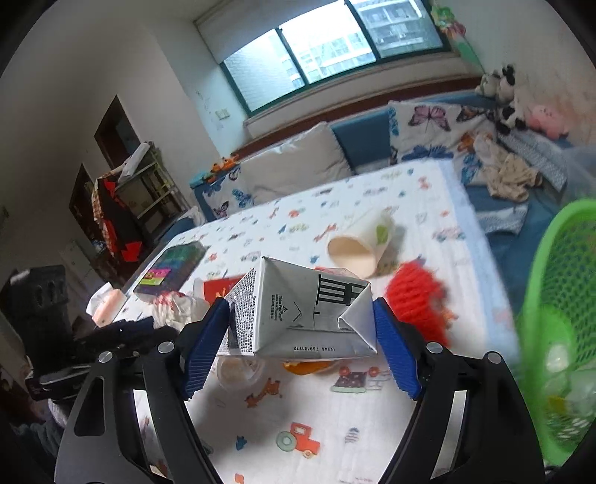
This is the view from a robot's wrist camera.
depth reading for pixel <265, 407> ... 20.2 centimeters
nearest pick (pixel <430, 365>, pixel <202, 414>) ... pixel <430, 365>
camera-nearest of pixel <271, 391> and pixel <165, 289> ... pixel <271, 391>
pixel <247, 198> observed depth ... 141.2 centimeters
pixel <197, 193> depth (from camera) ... 171.3 centimeters
